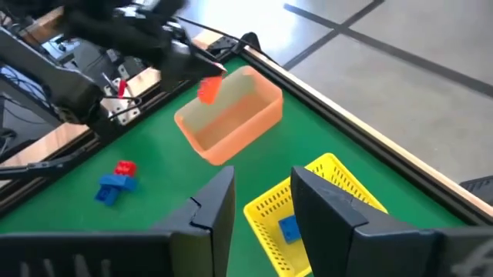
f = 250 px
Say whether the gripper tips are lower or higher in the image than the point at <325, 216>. In the image, the gripper tips appear higher than the point at <325, 216>.
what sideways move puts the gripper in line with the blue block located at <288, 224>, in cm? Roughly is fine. From here, 5 cm right.
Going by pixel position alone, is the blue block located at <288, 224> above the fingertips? No.
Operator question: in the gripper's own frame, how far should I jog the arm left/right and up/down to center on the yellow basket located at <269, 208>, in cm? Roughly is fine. Shift 3 cm right and 18 cm down.
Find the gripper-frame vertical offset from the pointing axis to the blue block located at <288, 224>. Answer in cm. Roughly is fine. Go 19 cm down.
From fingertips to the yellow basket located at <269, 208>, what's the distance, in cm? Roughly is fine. About 29 cm straight-line.
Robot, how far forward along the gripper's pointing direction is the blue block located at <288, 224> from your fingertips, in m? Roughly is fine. About 0.20 m.
